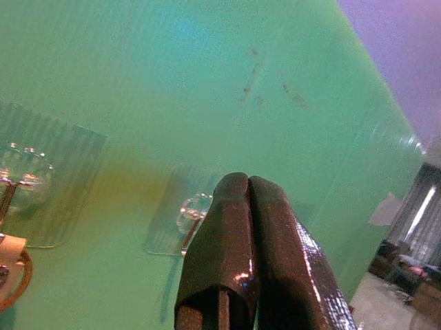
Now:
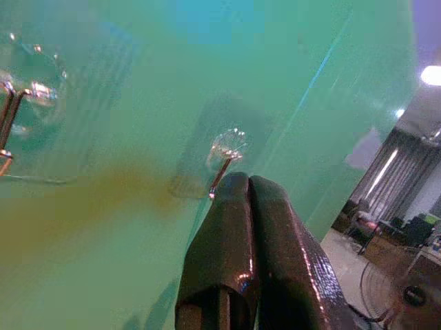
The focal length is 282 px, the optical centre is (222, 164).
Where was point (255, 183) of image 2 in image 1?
on the gripper
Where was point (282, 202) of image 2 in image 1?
on the gripper
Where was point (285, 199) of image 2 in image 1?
on the gripper
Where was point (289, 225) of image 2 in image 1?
on the gripper
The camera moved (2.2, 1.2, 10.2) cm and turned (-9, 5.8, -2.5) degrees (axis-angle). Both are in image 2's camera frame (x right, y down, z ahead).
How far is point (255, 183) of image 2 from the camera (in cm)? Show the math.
Match in image 1: it moves with the camera, so can't triangulate
Estimated depth ≈ 8.9 cm
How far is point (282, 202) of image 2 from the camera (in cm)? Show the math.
Match in image 1: it moves with the camera, so can't triangulate
Estimated depth ≈ 7.7 cm
